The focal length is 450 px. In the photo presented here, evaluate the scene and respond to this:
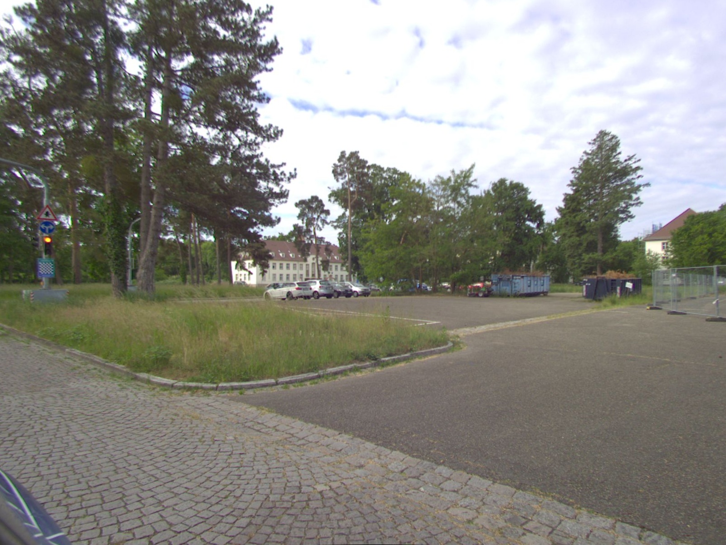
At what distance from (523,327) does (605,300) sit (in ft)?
55.5

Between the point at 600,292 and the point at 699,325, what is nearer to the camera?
the point at 699,325

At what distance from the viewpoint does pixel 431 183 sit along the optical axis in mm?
37772

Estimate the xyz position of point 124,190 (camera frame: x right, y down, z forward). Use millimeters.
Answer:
(-14719, -4908, 28475)

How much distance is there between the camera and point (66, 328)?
12305mm

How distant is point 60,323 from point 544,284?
3494 centimetres

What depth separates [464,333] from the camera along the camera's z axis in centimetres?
1340

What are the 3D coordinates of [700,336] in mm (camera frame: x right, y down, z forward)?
(8953, 1648, 11736)

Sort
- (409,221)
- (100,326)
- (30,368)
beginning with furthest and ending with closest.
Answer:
(409,221), (100,326), (30,368)

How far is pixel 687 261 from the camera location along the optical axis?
63686 millimetres

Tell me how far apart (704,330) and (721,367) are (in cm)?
660

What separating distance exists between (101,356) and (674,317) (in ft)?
64.2

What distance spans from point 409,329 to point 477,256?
93.2 ft

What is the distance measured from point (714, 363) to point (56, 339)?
1455cm

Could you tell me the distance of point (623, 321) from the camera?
15987 millimetres

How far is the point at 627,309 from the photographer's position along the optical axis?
22517 mm

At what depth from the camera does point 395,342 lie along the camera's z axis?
9.49m

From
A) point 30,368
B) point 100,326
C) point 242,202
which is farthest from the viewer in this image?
point 242,202

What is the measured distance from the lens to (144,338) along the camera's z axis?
886cm

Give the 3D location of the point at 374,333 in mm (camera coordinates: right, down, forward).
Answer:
(270, 1327, 10156)

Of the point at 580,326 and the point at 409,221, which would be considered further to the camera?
the point at 409,221

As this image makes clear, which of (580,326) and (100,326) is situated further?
(580,326)

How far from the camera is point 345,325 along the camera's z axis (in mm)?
10154
